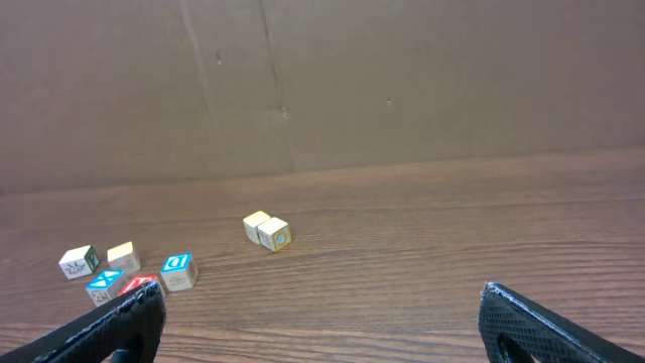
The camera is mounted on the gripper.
what sideways move puts the gripper in line with the pale wooden block at <274, 230>?
Answer:
Left 60 millimeters
If the hand keeps moving straight where it points, how far until the fingertips are level with the pale wooden block at <274, 230>?
Answer:
287 millimeters
